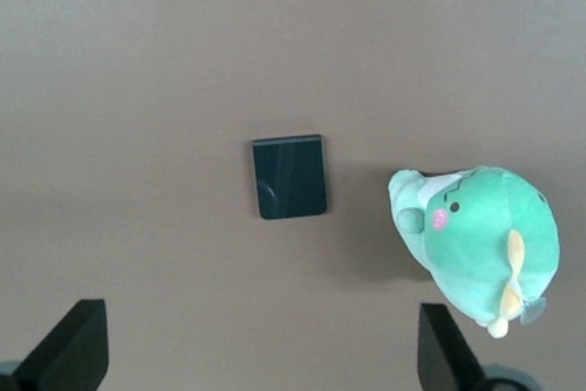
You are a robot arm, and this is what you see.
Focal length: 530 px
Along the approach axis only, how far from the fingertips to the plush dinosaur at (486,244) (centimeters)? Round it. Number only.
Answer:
22
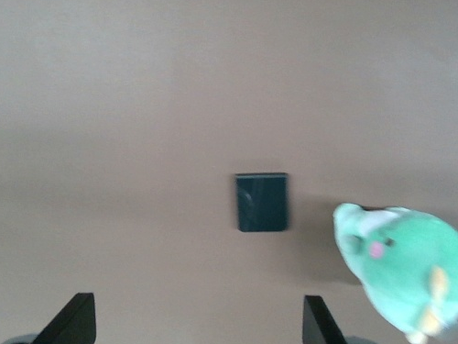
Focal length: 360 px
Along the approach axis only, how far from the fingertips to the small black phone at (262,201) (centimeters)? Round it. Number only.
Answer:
35
